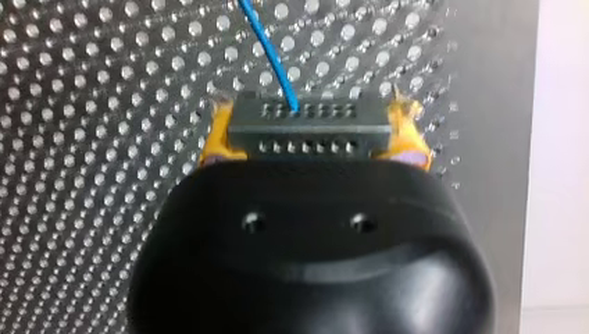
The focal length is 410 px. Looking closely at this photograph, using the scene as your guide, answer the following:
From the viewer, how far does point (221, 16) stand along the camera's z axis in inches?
10.90

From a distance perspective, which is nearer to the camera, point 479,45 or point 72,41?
point 479,45

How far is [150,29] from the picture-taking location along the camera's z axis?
288 mm

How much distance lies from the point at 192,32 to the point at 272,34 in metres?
0.056

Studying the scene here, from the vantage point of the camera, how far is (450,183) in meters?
0.310

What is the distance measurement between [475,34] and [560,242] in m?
0.409

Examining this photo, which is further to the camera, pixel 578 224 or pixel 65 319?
pixel 578 224

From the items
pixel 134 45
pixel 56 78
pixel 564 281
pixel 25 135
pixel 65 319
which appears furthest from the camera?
pixel 564 281

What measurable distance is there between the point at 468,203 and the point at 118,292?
0.336 meters

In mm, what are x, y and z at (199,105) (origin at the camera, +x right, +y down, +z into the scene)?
(-70, -49, 309)

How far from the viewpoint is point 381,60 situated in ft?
0.908

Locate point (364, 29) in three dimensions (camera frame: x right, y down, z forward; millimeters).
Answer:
(46, -91, 268)

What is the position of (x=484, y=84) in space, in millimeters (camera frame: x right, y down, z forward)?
(125, -57, 273)

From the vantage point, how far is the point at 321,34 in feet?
0.896

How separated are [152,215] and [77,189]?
0.068 meters

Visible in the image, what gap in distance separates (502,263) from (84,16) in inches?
14.35

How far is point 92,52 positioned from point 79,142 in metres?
0.078

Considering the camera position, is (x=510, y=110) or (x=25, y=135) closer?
(x=510, y=110)

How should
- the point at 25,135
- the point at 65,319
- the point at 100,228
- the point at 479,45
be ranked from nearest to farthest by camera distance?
the point at 479,45 → the point at 25,135 → the point at 100,228 → the point at 65,319

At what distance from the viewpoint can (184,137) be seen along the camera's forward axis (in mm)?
323

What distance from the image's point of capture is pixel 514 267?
0.336m

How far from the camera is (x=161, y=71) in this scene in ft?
0.986

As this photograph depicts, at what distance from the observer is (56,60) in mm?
308
